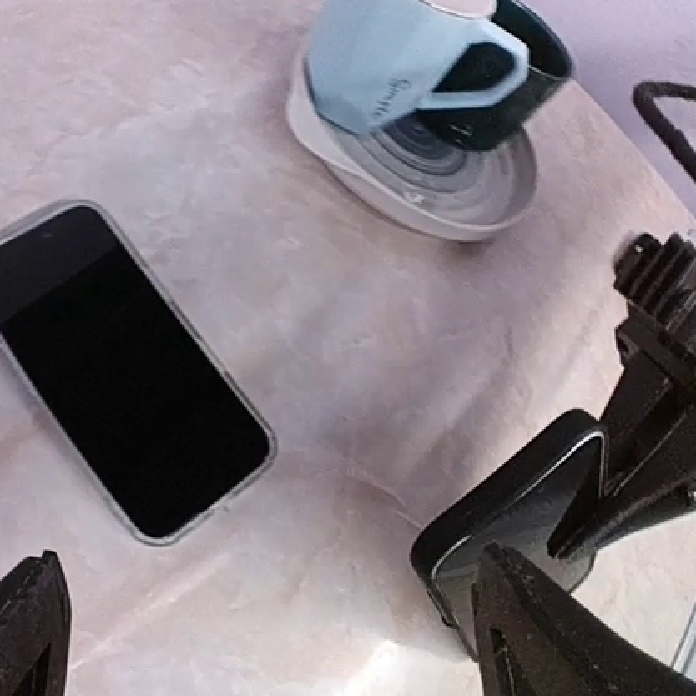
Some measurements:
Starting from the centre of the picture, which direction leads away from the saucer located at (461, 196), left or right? left
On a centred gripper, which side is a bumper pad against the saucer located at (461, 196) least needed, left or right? left
